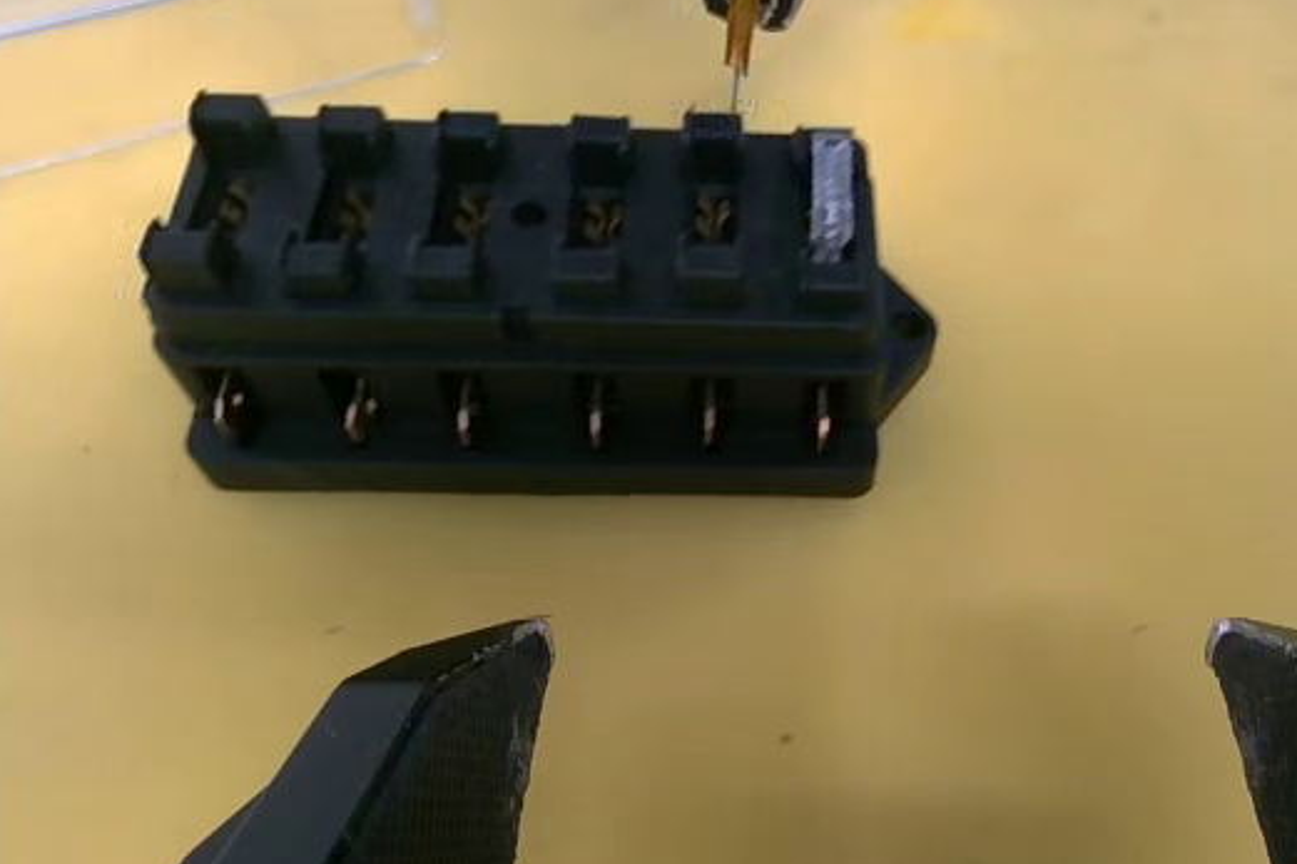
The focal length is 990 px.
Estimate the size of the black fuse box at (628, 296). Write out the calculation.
Physical size ≈ 9.6 cm
Endpoints: (145, 291), (914, 300)
Apparent size = √((914 - 145)² + (300 - 291)²) = 769 px
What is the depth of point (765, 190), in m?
0.12
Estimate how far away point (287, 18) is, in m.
0.17
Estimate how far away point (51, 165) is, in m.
0.15
